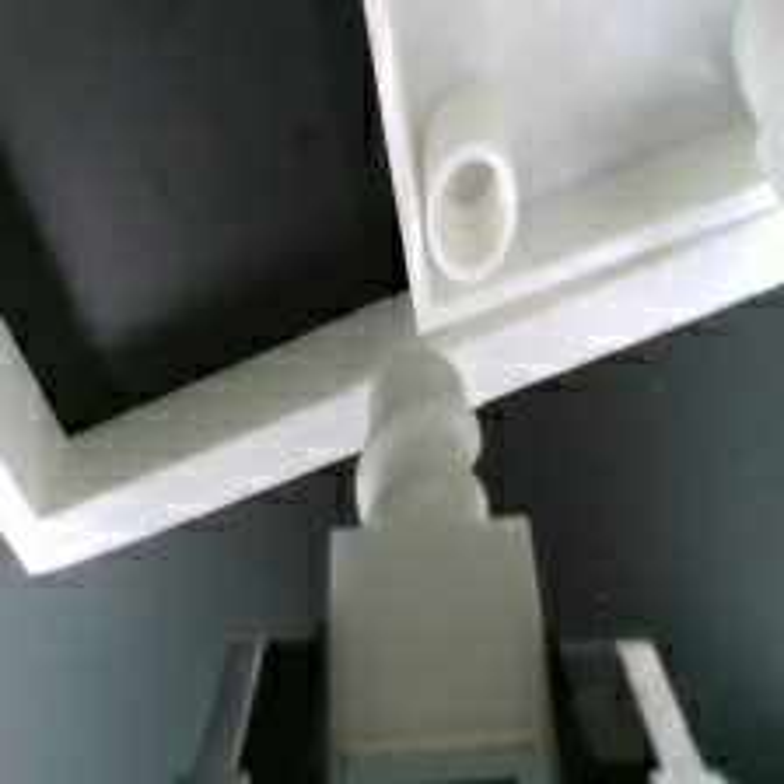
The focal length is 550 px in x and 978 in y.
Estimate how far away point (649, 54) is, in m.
0.206
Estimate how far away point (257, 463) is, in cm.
24.4
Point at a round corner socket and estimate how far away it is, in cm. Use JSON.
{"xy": [470, 201], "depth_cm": 22.2}
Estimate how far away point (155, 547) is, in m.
0.308
